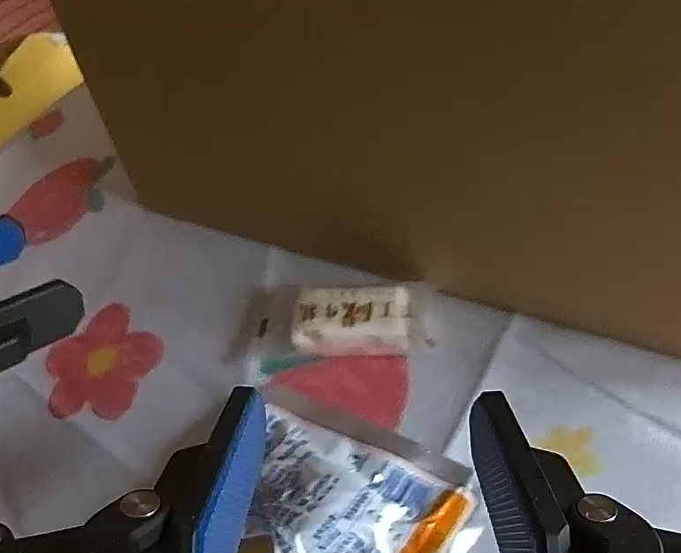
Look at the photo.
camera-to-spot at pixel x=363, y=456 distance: 15.4 cm.
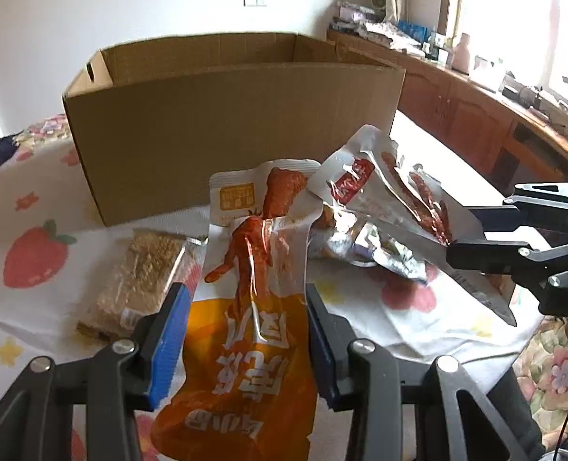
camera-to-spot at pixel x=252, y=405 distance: 8.1 cm.
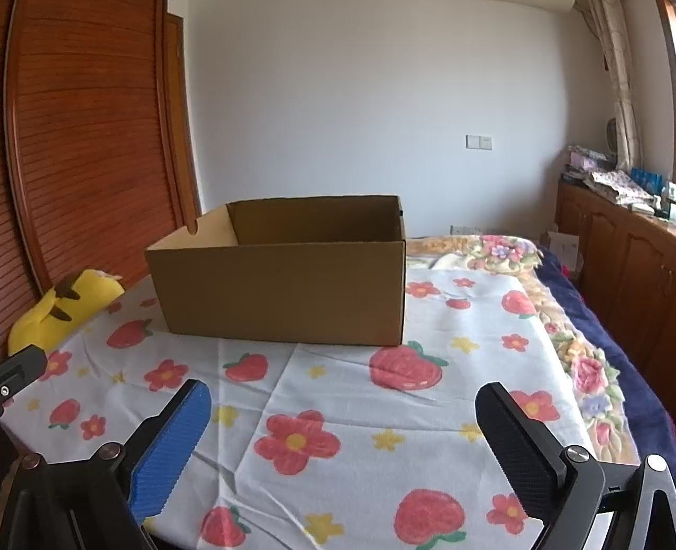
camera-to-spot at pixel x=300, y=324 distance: 35.2 cm.
